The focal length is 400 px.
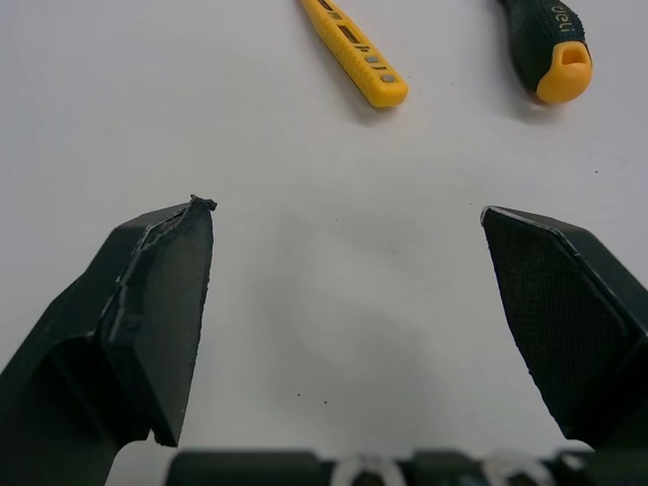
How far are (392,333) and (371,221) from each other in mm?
44

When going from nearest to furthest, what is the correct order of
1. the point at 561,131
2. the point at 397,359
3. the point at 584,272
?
1. the point at 584,272
2. the point at 397,359
3. the point at 561,131

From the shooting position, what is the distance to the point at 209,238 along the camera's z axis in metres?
0.10

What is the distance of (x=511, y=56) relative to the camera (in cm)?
18.9

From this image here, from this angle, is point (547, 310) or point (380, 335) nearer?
point (547, 310)

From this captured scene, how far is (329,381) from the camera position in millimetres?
121

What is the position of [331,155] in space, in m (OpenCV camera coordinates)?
(0.002, -0.036, 0.168)

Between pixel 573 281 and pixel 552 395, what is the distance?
0.073ft

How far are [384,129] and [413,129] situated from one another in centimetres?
1.3

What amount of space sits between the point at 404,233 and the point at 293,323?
51 millimetres

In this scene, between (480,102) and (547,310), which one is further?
(480,102)

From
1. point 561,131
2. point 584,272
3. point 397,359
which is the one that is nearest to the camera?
point 584,272

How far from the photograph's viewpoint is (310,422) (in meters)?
0.12

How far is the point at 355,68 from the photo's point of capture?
0.18 m

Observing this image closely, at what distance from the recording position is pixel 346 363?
0.404 feet

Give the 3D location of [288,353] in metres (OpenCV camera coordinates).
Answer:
(-0.012, 0.036, 0.126)

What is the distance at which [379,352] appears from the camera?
0.12m

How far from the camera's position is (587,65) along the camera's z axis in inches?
6.56

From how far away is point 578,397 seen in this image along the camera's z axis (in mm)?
65

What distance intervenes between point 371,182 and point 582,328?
0.345 ft

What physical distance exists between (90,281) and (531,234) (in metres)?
0.08

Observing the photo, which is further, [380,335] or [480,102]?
[480,102]

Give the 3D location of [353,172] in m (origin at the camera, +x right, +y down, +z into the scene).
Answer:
(0.012, -0.028, 0.163)
